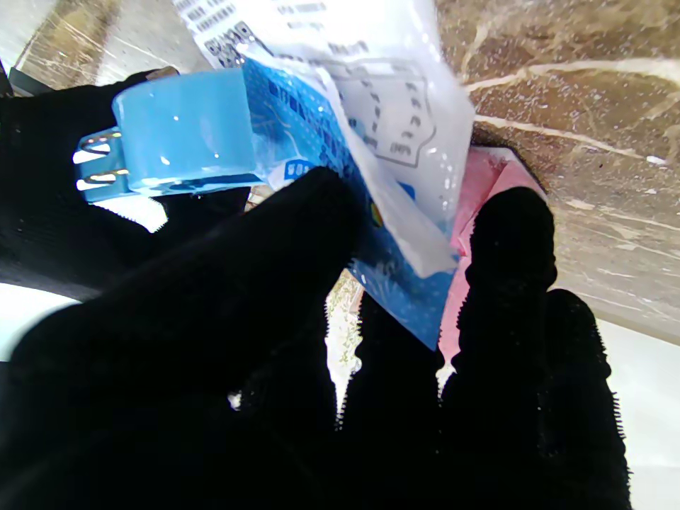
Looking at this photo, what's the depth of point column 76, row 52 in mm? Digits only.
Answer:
361
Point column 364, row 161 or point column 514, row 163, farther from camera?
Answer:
point column 514, row 163
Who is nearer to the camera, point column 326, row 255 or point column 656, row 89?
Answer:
point column 326, row 255
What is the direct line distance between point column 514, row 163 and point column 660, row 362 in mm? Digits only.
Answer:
477
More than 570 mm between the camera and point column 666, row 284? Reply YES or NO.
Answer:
NO
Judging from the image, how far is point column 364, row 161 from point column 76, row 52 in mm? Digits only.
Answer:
395
